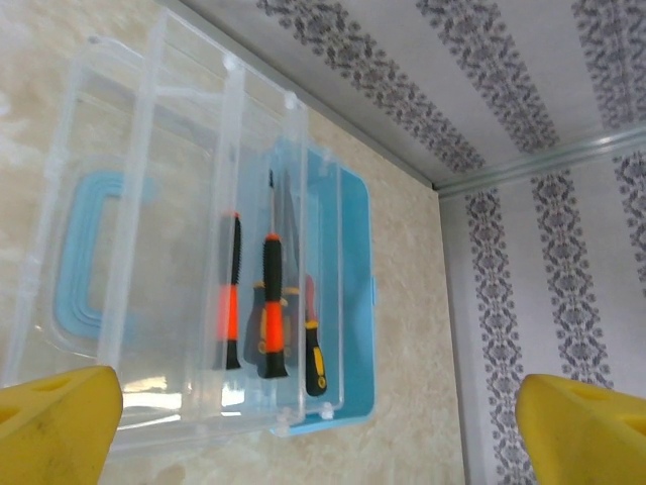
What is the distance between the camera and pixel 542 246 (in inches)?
29.43

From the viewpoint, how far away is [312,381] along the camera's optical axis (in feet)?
1.06

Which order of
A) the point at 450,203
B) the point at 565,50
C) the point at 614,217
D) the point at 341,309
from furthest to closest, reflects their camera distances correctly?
the point at 450,203 > the point at 614,217 > the point at 565,50 > the point at 341,309

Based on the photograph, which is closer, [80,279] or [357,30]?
[80,279]

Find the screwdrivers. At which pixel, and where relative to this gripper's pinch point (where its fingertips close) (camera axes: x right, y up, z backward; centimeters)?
(271, 304), offset (-3.0, -0.4, -16.7)

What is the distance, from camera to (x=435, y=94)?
0.60 m

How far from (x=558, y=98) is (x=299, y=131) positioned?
0.51 metres

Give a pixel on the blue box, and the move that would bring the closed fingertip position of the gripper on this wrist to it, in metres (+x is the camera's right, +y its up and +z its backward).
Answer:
(355, 304), offset (0.043, -0.032, -0.353)

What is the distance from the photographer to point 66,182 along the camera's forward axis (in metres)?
0.29

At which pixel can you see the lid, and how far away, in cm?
(152,202), 33.7 cm

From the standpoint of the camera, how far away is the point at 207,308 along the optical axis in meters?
0.23

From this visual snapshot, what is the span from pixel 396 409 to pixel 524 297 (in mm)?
361

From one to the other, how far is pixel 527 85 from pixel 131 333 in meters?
0.61

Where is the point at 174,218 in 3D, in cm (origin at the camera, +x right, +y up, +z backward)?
(-12.5, 2.4, -34.9)

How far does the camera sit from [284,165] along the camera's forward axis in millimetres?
303

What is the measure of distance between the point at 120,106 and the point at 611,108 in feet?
2.33

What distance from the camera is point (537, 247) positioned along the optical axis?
75.2 cm

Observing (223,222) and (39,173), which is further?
(39,173)

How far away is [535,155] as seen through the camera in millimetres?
764

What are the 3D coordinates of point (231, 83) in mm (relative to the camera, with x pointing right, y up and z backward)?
(-57, 110, -267)
